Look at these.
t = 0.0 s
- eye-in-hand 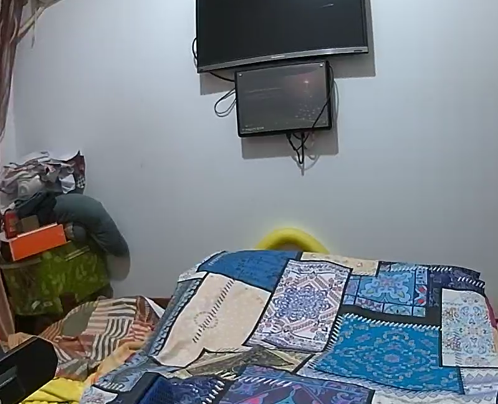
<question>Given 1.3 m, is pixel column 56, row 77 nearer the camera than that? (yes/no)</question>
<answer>No.</answer>
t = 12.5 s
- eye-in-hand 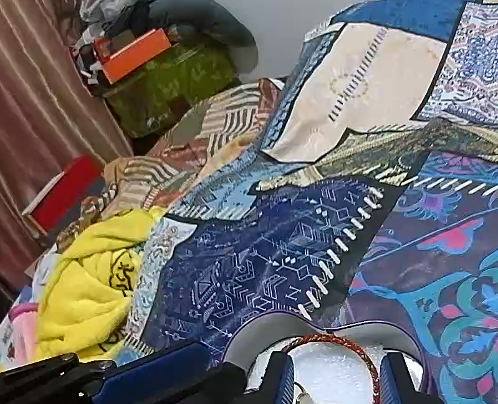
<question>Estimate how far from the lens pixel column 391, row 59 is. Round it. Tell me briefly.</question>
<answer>The depth of pixel column 391, row 59 is 0.5 m.</answer>
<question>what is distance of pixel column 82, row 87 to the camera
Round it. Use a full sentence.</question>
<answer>The camera is separated from pixel column 82, row 87 by 1.7 m.</answer>
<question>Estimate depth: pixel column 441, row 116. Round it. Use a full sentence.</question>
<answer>Seen from the camera, pixel column 441, row 116 lies at a depth of 0.4 m.</answer>
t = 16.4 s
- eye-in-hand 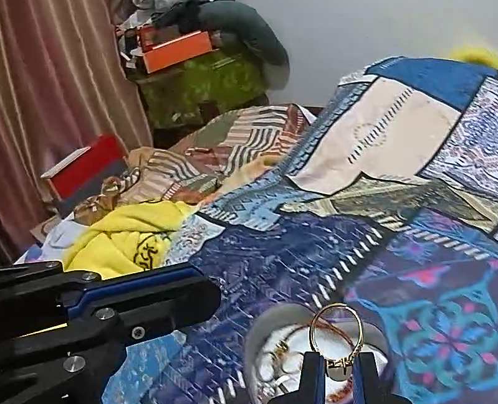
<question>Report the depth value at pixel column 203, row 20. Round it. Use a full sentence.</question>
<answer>The range from the camera to pixel column 203, row 20 is 1.5 m.</answer>
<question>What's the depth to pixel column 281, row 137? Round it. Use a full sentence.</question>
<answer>In this image, the depth of pixel column 281, row 137 is roughly 1.1 m.</answer>
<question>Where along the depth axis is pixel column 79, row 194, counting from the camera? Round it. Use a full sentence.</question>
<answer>Along the camera's viewing axis, pixel column 79, row 194 is 1.1 m out.</answer>
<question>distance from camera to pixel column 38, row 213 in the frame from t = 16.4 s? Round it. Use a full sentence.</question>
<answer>In camera coordinates, pixel column 38, row 213 in the frame from t = 16.4 s has a depth of 1.6 m.</answer>
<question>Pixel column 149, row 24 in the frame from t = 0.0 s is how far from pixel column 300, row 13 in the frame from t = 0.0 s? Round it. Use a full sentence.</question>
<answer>From pixel column 300, row 13 in the frame from t = 0.0 s to pixel column 149, row 24 in the frame from t = 0.0 s it is 0.8 m.</answer>
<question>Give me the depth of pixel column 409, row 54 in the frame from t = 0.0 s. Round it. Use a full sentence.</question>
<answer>The scene depth at pixel column 409, row 54 in the frame from t = 0.0 s is 1.4 m.</answer>
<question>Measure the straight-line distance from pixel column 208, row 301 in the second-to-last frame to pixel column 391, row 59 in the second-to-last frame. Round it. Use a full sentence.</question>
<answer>The distance of pixel column 208, row 301 in the second-to-last frame from pixel column 391, row 59 in the second-to-last frame is about 0.4 m.</answer>
